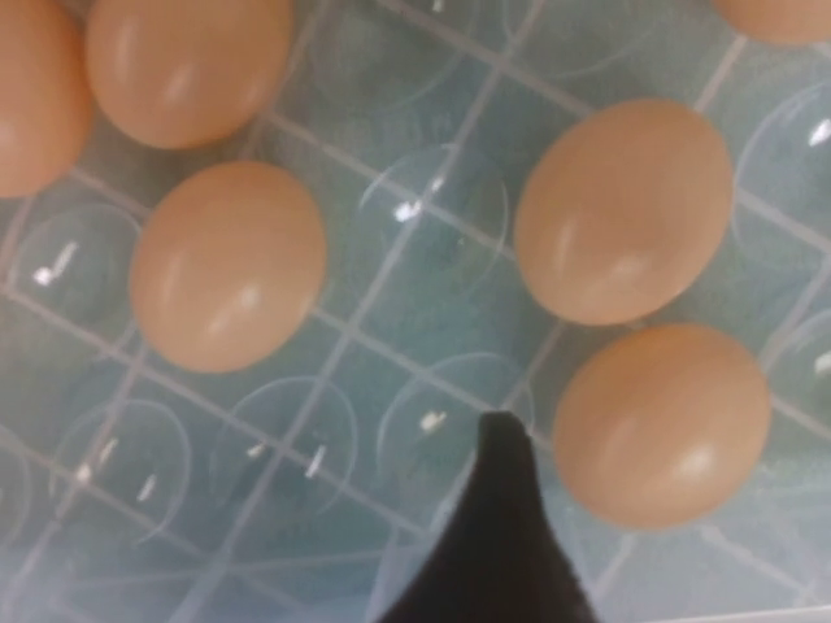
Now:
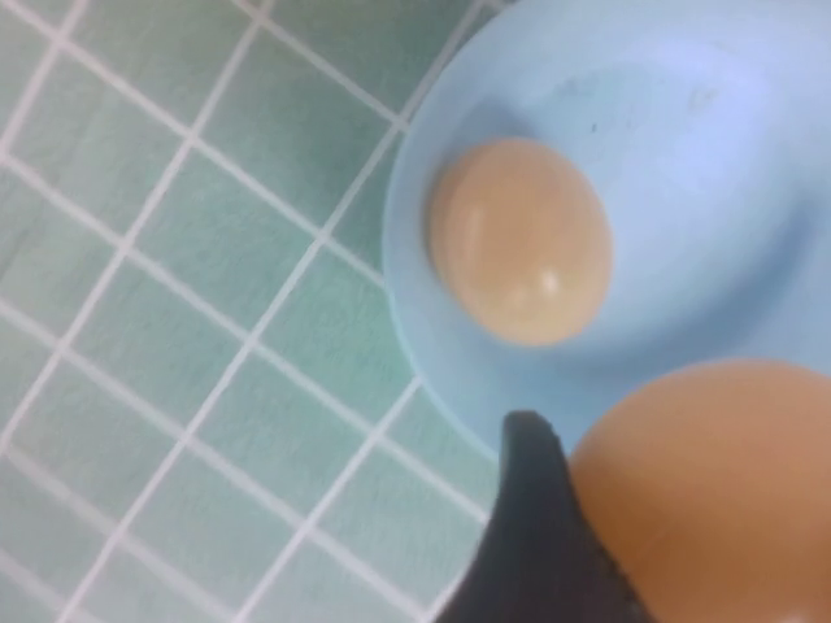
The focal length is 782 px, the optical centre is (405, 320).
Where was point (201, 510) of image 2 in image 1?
out of view
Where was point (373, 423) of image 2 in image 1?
out of view
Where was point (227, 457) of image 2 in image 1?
out of view
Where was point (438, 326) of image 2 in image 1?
out of view
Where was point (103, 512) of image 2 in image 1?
out of view
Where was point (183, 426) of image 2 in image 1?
out of view
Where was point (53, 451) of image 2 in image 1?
out of view
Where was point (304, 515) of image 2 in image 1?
out of view
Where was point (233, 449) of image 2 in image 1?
out of view
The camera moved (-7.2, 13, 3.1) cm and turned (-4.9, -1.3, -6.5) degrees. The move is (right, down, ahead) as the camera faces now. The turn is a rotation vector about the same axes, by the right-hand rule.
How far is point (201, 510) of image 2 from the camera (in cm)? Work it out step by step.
Match in image 1: out of view, so can't triangulate
Depth ≈ 25.4 cm
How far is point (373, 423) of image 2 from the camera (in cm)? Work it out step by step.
Match in image 1: out of view, so can't triangulate
Depth ≈ 23.8 cm
